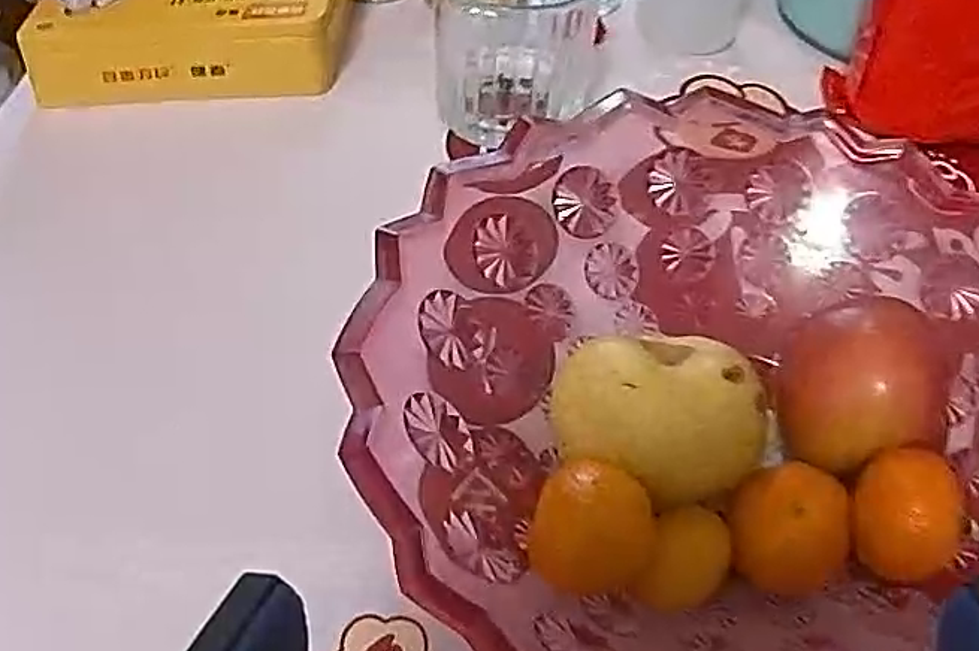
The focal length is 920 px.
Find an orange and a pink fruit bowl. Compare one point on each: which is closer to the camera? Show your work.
Orange: pixel (794, 508), depth ~ 29.4 cm
Pink fruit bowl: pixel (703, 212), depth ~ 38.3 cm
Compare the depths: 29.4 < 38.3
Closer to the camera: orange
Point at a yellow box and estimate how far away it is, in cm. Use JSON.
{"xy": [171, 17], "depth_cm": 41.8}
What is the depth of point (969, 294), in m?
0.357
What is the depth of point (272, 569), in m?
0.300
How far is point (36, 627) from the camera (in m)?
0.271
